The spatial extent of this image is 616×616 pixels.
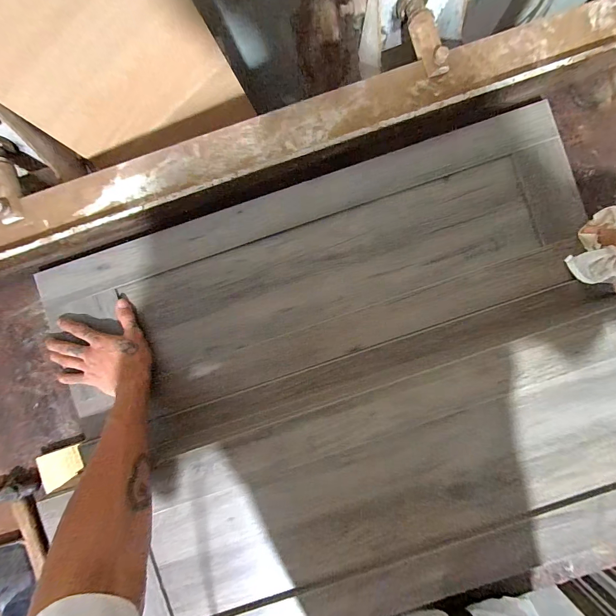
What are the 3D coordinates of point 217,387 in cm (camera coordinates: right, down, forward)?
(-14.1, 12.3, 46.2)

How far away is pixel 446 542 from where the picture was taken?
37.8 centimetres

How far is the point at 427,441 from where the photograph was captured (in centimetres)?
36.7

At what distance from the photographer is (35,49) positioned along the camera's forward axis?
0.422 metres

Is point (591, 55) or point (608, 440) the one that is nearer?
point (608, 440)

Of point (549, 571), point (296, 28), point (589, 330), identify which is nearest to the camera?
point (589, 330)

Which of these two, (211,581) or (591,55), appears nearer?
(211,581)

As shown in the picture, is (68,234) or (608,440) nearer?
(608,440)

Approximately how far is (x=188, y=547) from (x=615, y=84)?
93.5cm

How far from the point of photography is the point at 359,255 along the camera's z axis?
467 mm

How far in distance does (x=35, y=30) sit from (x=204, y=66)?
22.8 centimetres

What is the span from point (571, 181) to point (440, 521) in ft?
1.740

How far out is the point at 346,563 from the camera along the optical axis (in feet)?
1.233

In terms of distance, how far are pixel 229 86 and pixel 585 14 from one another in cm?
57.8

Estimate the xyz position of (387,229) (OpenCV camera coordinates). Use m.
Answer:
(0.125, -0.123, 0.465)

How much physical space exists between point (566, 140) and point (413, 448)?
20.86 inches

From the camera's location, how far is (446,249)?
0.465m

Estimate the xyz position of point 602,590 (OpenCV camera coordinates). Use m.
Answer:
(0.555, 0.533, 0.559)

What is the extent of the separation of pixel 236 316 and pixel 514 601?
0.618m

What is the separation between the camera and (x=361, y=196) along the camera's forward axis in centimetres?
47.0

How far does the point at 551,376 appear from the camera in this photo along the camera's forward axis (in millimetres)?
370

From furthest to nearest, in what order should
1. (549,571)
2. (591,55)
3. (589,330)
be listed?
(549,571) → (591,55) → (589,330)

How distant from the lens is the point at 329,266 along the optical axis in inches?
18.33
